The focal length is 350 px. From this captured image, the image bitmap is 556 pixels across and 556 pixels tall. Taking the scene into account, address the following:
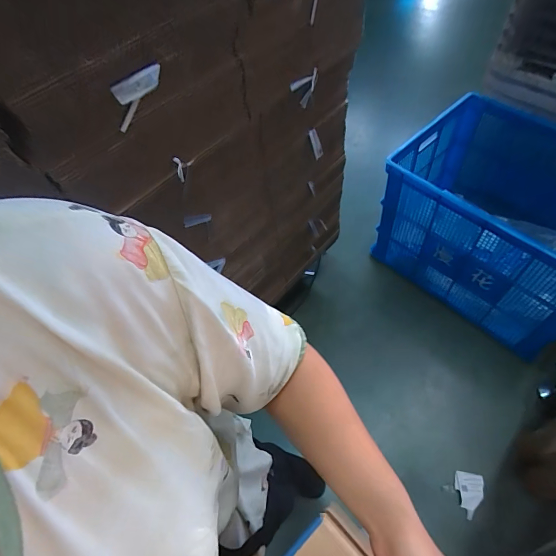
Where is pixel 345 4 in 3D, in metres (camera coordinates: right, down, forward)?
(0.142, -0.544, 0.729)

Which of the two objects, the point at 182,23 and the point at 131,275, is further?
the point at 182,23

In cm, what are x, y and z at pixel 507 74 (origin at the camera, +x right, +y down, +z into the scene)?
(82.7, -72.5, 123.1)

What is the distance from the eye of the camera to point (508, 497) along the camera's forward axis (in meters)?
0.98

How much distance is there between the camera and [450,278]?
1.29 meters

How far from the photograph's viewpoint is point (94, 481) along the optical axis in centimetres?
15.9

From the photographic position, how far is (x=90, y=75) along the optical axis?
444 millimetres

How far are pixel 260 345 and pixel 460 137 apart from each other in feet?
5.08

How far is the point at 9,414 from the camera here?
14.0 cm

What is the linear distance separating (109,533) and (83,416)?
0.06 m

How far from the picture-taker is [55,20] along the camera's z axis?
396 mm

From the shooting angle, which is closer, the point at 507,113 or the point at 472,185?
the point at 507,113

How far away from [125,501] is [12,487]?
0.05 metres

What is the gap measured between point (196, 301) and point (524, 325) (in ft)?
4.34

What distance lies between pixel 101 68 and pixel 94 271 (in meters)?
0.40

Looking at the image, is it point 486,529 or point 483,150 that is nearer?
point 486,529

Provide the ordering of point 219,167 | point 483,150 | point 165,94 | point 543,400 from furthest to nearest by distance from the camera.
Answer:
point 483,150 → point 543,400 → point 219,167 → point 165,94

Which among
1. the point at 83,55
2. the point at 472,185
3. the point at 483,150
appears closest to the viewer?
the point at 83,55

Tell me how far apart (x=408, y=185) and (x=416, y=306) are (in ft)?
1.68

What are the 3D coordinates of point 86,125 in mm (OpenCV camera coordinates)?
(-231, -185, 469)

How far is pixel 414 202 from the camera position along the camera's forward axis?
3.939 feet

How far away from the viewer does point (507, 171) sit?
1.46 metres

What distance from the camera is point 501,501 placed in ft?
3.25
